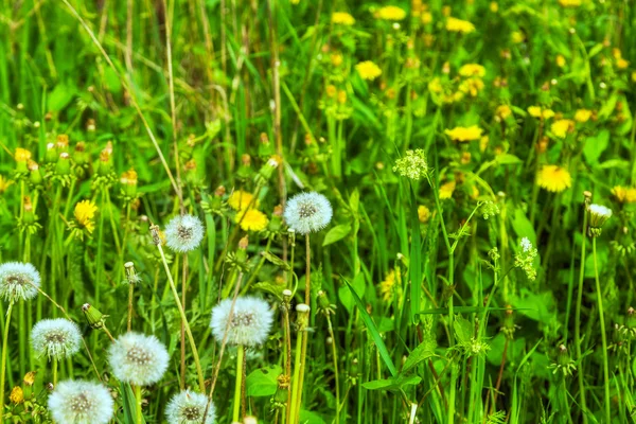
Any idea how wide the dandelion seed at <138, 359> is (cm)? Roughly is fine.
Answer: 4 cm
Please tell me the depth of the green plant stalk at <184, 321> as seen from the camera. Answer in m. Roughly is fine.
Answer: 0.96 m
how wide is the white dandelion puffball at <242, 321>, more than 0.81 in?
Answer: yes
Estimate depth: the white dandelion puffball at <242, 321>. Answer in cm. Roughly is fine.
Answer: 94 cm
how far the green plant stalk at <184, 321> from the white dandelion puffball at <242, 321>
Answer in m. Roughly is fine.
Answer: 0.05 m
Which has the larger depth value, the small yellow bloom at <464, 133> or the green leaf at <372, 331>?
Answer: the small yellow bloom
